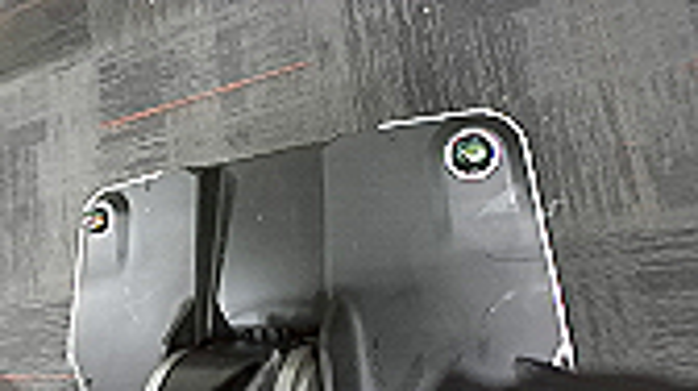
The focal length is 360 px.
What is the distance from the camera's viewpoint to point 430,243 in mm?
390

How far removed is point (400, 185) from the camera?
0.414 m

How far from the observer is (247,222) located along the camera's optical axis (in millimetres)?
518

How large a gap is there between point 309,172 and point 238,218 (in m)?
0.124

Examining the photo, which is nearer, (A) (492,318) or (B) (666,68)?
(A) (492,318)

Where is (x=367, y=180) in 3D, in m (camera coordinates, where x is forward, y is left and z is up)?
(0.429, -0.034, 0.021)

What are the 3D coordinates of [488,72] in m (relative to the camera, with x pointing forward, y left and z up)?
(0.650, -0.268, 0.227)

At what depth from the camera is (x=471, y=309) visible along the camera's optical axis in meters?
0.364

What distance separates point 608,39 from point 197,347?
77.0 centimetres

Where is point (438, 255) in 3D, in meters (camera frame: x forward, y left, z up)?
(0.385, -0.105, -0.060)

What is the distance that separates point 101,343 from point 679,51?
0.972 m

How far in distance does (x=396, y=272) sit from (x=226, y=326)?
257 mm

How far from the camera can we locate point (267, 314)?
1.544 feet

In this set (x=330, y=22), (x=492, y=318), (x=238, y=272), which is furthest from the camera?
(x=330, y=22)

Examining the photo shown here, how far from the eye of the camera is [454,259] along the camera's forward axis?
14.89 inches

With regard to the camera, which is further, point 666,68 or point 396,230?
point 666,68

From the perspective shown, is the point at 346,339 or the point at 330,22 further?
the point at 330,22

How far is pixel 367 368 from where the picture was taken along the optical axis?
1.268ft

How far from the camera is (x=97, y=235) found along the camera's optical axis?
1.805 ft

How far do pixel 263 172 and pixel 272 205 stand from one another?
0.186 ft

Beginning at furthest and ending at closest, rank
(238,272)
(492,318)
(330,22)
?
(330,22)
(238,272)
(492,318)

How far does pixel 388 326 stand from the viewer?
1.274 feet

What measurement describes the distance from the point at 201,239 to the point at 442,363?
0.344 m
